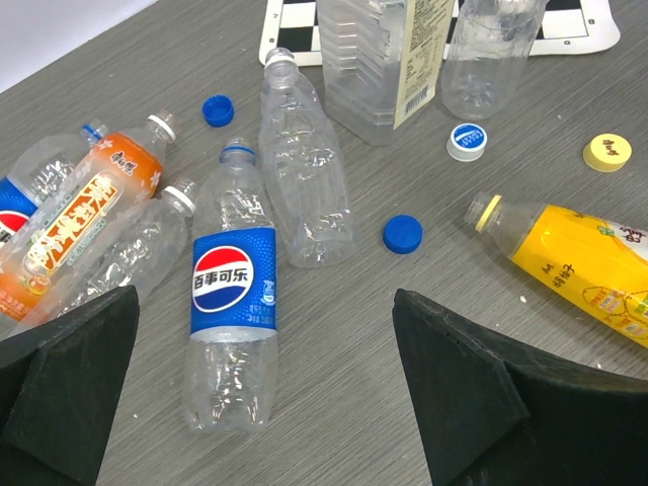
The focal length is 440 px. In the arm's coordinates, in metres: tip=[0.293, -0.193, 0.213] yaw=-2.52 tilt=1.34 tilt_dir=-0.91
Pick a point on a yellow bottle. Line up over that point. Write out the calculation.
Yellow bottle: pixel (622, 270)
Spot straight below the gripper: (313, 386)
Offset right in the image ≈ 0.198 m
Offset up in the image ≈ 0.054 m
Image right, in the arm's axes = (cos(yaw), sin(yaw)) = (cos(-2.52), sin(-2.52)) = (-0.813, -0.582)
Image up, in the arm's axes = (-sin(yaw), cos(yaw)) = (0.582, -0.813)
Move = offset right × image right + offset up × image up = 0.198 × (-0.813, -0.582) + 0.054 × (0.582, -0.813) = (-0.130, -0.159) m
Target = tip + move = (0.293, -0.193) + (-0.130, -0.159) = (0.163, -0.352) m
Distance to move = √((-0.130)² + (-0.159)²) = 0.205 m
Lined up before the move (within 0.02 m)? 0.205 ≥ 0.02, so no
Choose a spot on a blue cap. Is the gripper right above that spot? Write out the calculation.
Blue cap: pixel (402, 233)
Spot straight below the gripper: (313, 386)
Offset right in the image ≈ 0.078 m
Offset up in the image ≈ 0.112 m
Image right, in the arm's axes = (cos(yaw), sin(yaw)) = (cos(-2.52), sin(-2.52)) = (-0.813, -0.582)
Image up, in the arm's axes = (-sin(yaw), cos(yaw)) = (0.582, -0.813)
Move = offset right × image right + offset up × image up = 0.078 × (-0.813, -0.582) + 0.112 × (0.582, -0.813) = (0.002, -0.136) m
Target = tip + move = (0.293, -0.193) + (0.002, -0.136) = (0.295, -0.329) m
Distance to move = √(0.002² + (-0.136)²) = 0.136 m
Lined up (within 0.02 m)? 0.136 ≥ 0.02, so no
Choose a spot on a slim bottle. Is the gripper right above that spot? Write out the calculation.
Slim bottle: pixel (497, 25)
Spot straight below the gripper: (313, 386)
Offset right in the image ≈ 0.148 m
Offset up in the image ≈ 0.216 m
Image right, in the arm's axes = (cos(yaw), sin(yaw)) = (cos(-2.52), sin(-2.52)) = (-0.813, -0.582)
Image up, in the arm's axes = (-sin(yaw), cos(yaw)) = (0.582, -0.813)
Move = offset right × image right + offset up × image up = 0.148 × (-0.813, -0.582) + 0.216 × (0.582, -0.813) = (0.005, -0.262) m
Target = tip + move = (0.293, -0.193) + (0.005, -0.262) = (0.298, -0.455) m
Distance to move = √(0.005² + (-0.262)²) = 0.262 m
Lined up (within 0.02 m)? 0.262 ≥ 0.02, so no
